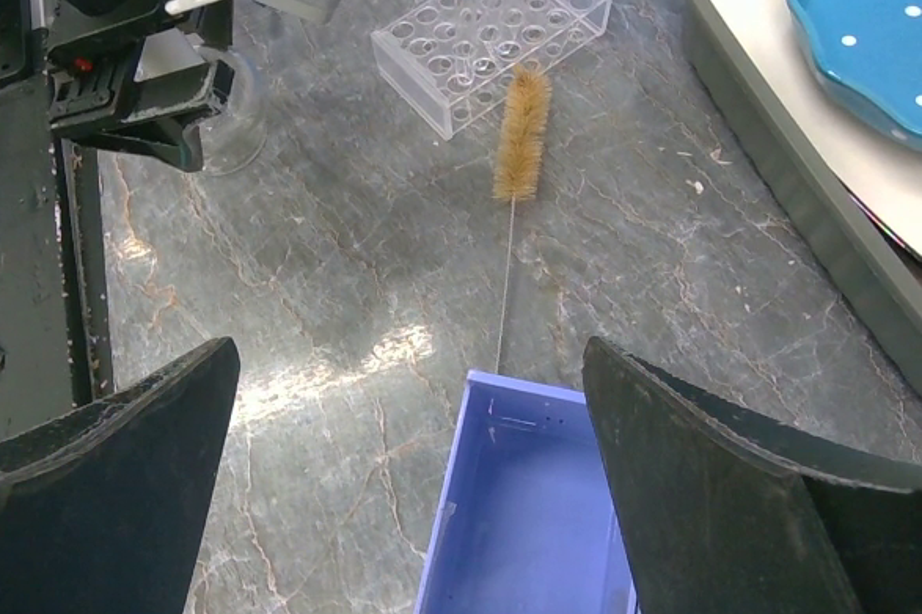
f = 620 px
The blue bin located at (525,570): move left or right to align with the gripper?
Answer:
Left.
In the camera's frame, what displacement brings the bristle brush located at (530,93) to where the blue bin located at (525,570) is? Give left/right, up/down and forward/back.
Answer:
1.8 cm left; 24.1 cm down; 8.6 cm back.
